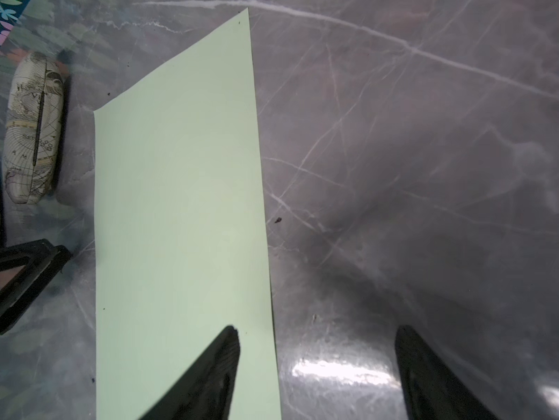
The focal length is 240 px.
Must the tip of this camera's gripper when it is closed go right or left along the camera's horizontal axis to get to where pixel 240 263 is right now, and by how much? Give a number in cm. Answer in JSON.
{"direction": "left", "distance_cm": 3.6}

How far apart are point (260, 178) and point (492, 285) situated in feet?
0.401

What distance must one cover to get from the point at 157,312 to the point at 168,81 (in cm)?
17.1

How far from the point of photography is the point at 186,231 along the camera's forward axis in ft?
0.594

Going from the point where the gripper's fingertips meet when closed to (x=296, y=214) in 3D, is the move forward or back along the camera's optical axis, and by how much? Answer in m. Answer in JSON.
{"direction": "forward", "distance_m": 0.037}

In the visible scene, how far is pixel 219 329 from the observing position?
0.158 meters

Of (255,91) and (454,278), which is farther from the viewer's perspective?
(255,91)

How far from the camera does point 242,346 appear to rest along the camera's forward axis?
0.482ft

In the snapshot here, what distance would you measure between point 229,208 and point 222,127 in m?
0.052

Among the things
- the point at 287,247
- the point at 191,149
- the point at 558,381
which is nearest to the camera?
the point at 558,381

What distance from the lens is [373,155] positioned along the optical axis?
0.357 ft

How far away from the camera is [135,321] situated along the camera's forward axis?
0.692 ft

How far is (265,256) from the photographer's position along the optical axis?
0.141m

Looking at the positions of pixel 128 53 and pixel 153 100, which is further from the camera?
pixel 128 53

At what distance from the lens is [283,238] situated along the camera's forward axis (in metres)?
0.136

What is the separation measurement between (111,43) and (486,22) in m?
0.326

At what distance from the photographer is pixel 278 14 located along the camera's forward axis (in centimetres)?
14.4

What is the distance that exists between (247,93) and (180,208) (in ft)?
0.300

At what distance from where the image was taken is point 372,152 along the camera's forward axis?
10.9 cm

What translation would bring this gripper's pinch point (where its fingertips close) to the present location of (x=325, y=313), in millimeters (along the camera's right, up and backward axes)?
(11, -1, -25)

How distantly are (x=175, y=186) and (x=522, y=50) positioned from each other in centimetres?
21.0

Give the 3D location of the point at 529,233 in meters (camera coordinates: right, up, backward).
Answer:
(0.093, -0.008, -0.075)

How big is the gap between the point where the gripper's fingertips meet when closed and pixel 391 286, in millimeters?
42

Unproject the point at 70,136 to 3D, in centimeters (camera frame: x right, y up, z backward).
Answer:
(-24.2, 8.1, -31.0)

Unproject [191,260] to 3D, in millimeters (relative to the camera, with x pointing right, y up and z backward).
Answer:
(-60, -33, -176)

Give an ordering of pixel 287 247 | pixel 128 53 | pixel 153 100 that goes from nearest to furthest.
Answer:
pixel 287 247 → pixel 153 100 → pixel 128 53
